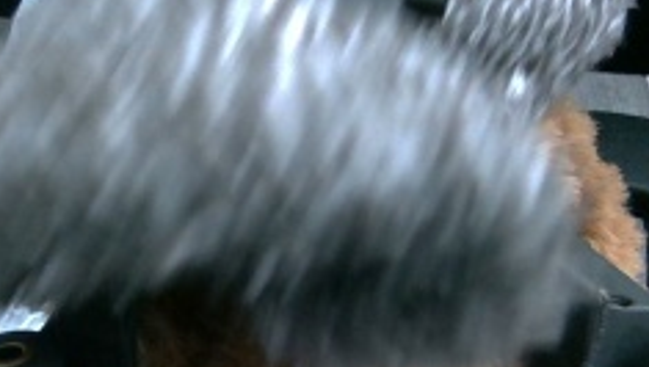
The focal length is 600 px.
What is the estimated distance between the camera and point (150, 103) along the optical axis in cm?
6.3

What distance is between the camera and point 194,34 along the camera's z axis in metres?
0.064

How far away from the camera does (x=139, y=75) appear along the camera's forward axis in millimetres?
63

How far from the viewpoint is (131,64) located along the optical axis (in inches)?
2.47

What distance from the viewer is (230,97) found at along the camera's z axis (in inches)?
2.47

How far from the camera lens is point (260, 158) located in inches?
2.52

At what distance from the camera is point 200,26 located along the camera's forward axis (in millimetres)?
64

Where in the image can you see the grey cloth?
[244,175]
